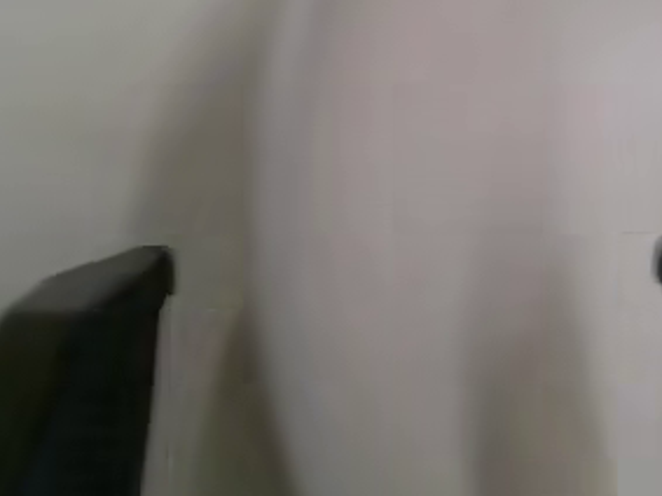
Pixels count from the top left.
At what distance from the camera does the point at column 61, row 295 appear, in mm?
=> Close to 82 mm.
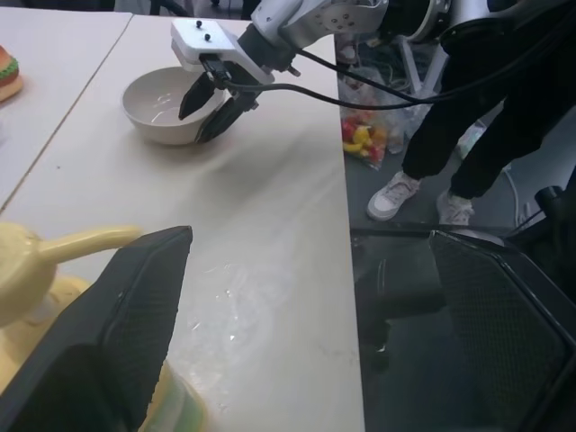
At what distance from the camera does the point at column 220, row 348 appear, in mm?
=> Close to 315 mm.
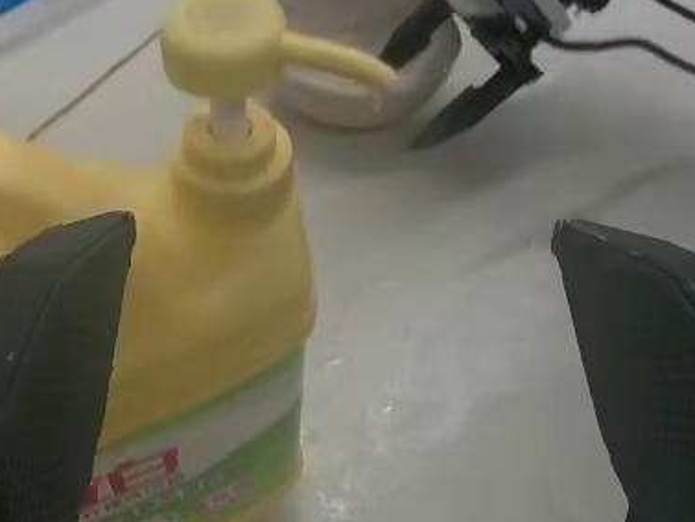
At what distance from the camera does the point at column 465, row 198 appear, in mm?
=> Close to 446 mm.
